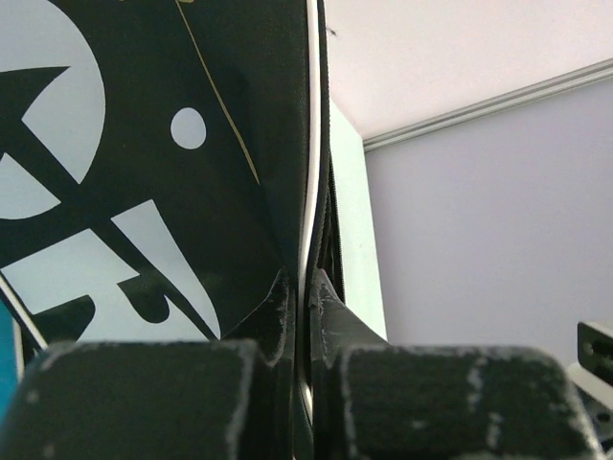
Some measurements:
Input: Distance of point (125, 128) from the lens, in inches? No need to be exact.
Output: Roughly 8 inches.
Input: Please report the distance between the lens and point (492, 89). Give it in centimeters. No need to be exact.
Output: It's 85 centimeters away.
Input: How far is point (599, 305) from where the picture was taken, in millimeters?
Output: Roughly 709 millimeters from the viewpoint.
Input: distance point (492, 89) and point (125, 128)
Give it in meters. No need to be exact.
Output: Around 0.87 meters.
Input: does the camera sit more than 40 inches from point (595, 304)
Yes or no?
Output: no
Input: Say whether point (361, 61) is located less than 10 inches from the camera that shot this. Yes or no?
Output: no
